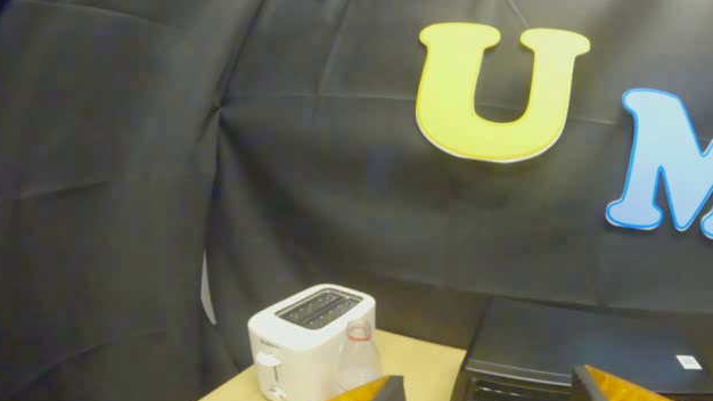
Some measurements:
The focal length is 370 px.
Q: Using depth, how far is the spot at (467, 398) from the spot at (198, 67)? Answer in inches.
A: 35.0
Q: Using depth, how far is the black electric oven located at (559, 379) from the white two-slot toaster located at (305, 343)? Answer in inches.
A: 13.1
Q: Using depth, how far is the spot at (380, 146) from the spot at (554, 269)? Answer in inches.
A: 17.6
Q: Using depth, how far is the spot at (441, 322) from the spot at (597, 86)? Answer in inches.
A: 25.5
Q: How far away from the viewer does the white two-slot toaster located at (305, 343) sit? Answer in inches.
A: 18.5
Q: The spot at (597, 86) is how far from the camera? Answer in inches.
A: 21.8
